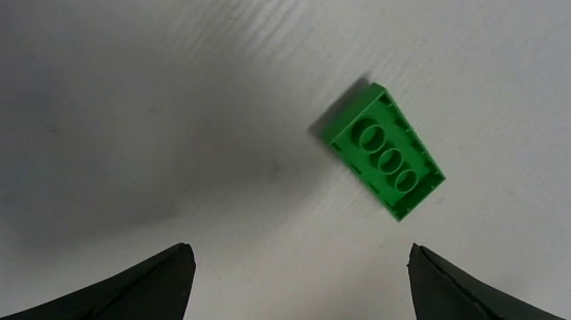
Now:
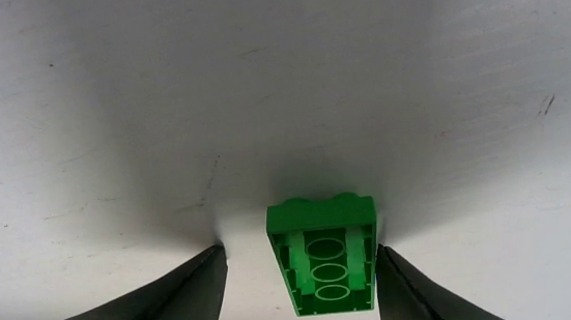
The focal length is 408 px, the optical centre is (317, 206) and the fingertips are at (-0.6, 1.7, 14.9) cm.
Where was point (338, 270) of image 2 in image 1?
[395, 155]
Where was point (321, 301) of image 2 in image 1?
[405, 195]
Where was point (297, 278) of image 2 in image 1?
[369, 181]
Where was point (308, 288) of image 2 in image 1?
[386, 187]
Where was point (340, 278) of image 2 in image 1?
[401, 162]
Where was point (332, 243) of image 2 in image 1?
[374, 130]
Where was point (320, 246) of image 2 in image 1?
[368, 138]
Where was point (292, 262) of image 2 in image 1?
[360, 166]
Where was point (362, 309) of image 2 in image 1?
[437, 183]
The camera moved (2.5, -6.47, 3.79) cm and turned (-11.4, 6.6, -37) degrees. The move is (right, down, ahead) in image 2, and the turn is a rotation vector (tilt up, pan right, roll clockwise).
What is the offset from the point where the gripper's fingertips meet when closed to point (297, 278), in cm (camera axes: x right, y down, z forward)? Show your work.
Same point in image 1: (369, 181)
Lens distortion: small
Corrected for the turn = (369, 181) rotated by (11.4, -6.6, 37) degrees = (356, 126)
Disparity in y = 126 - 278 = -152 px
Pixels from centre = 126 - 206 = -80 px
Depth = (focal length * move down - pixels from centre * move ahead) / disparity = (408 * (-6.47) - (-80) * 3.79) / (-152) = (-2639.76 - (-303.2)) / (-152) = -2336.56 / (-152) = 15.4 cm
Right of the camera = (x - centre x) * depth / focal length = (297 - 317) * 15.4 / 408 = -0.8 cm
Down from the camera = (y - centre y) * depth / focal length = (278 - 206) * 15.4 / 408 = 2.7 cm
From the fingertips = (right, down, depth) - fingertips = (-0.8, 2.7, 15.4) - (-0.6, 1.7, 14.9) = (-0.2, 1.0, 0.5) cm
Is that point where the fingertips would close? maybe
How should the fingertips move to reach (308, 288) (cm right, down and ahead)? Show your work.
Same point in image 1: (386, 187)
Lens distortion: small
Corrected for the turn = (386, 187) rotated by (11.4, -6.6, 37) degrees = (365, 142)
Disparity in y = 142 - 288 = -146 px
Pixels from centre = 142 - 206 = -64 px
Depth = (focal length * move down - pixels from centre * move ahead) / disparity = (408 * (-6.47) - (-64) * 3.79) / (-146) = (-2639.76 - (-242.56)) / (-146) = -2397.2 / (-146) = 16.4 cm
Right of the camera = (x - centre x) * depth / focal length = (308 - 317) * 16.4 / 408 = -0.4 cm
Down from the camera = (y - centre y) * depth / focal length = (288 - 206) * 16.4 / 408 = 3.3 cm
From the fingertips = (right, down, depth) - fingertips = (-0.4, 3.3, 16.4) - (-0.6, 1.7, 14.9) = (0.2, 1.6, 1.5) cm
Is that point where the fingertips would close? no
